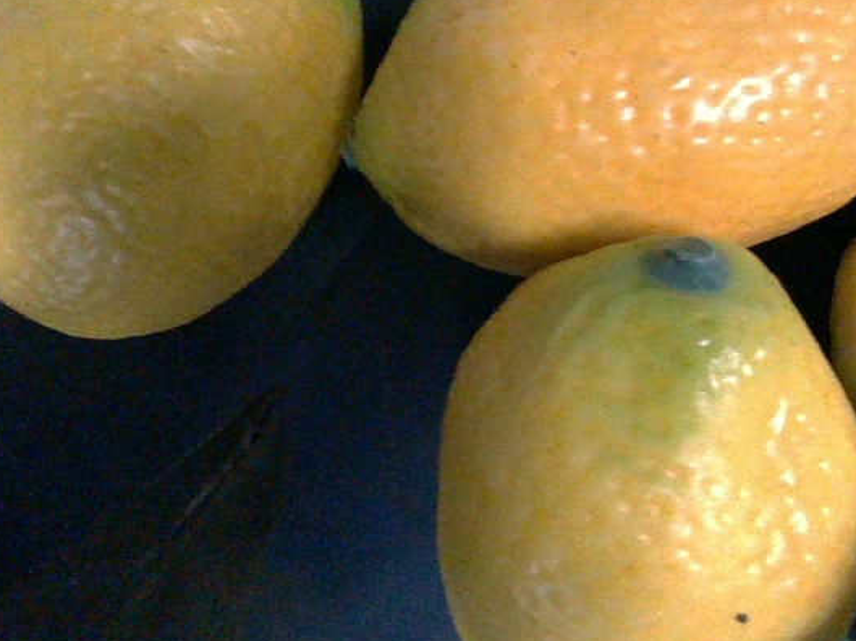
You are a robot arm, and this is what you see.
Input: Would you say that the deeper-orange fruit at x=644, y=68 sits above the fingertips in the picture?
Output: yes
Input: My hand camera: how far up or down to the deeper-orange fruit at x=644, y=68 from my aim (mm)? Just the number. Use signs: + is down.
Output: -53
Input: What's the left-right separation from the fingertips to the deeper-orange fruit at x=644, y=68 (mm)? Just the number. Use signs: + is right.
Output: 11
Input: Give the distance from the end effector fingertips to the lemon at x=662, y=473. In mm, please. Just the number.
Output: 41
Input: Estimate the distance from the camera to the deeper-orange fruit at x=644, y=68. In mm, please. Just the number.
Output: 73
